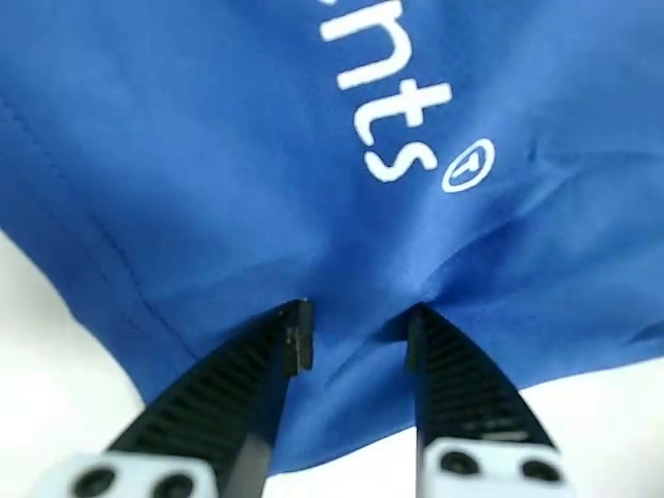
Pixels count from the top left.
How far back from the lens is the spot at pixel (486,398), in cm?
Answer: 9.1
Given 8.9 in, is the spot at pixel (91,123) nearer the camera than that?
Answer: yep
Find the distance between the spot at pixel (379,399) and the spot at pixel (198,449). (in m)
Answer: 0.066
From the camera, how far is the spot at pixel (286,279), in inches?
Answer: 4.6
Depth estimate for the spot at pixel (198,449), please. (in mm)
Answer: 81
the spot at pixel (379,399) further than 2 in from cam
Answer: yep
